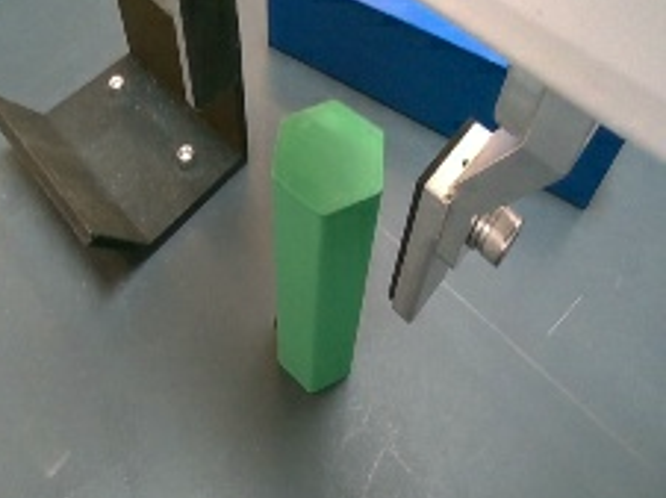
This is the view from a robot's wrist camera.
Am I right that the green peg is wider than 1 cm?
yes

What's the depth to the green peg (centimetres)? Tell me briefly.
The green peg sits 15 cm from the camera.

